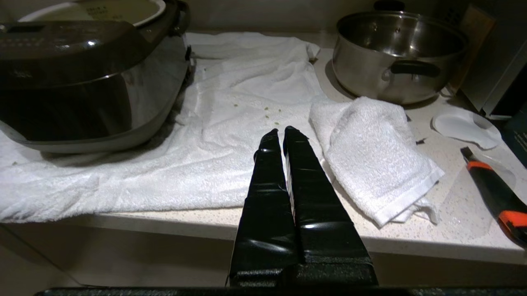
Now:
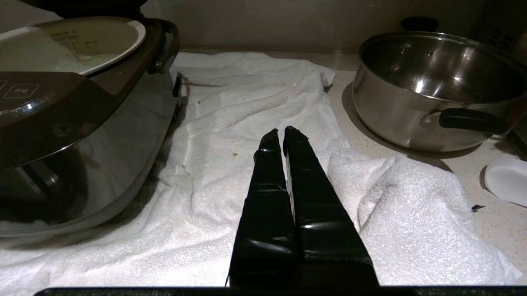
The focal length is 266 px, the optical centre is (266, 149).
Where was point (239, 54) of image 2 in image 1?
[238, 33]
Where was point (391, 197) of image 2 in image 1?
[352, 119]
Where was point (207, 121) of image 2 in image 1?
[212, 82]
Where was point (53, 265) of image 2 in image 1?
[101, 172]
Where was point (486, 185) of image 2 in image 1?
[434, 126]
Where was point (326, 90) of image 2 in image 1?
[311, 62]
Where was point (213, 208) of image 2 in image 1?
[219, 139]
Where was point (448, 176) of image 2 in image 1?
[395, 106]
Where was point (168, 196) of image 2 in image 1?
[183, 130]
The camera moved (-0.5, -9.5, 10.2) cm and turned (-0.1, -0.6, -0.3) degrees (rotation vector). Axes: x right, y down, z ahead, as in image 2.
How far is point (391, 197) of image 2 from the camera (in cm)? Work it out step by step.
In image 1: (352, 119)
Lens distortion: small
Corrected for the turn = (352, 119) rotated by (0.1, 0.6, 0.3) degrees = (355, 119)
Shift in y = 119 − 197 = -78 px
Pixels from centre = 119 − 149 = -30 px
Depth = (focal length × move down − pixels from centre × move ahead) / shift = (266 × (-9.5) − (-30) × 10.2) / (-78) = (-2527 − (-306)) / (-78) = -2221 / (-78) = 28.5 cm
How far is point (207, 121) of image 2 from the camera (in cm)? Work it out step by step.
In image 1: (212, 82)
Lens distortion: small
Corrected for the turn = (212, 82) rotated by (0.1, 0.6, 0.3) degrees = (215, 81)
Shift in y = 81 − 121 = -40 px
Pixels from centre = 81 − 149 = -68 px
Depth = (focal length × move down − pixels from centre × move ahead) / shift = (266 × (-9.5) − (-68) × 10.2) / (-40) = (-2527 − (-693.6)) / (-40) = -1833.4 / (-40) = 45.8 cm
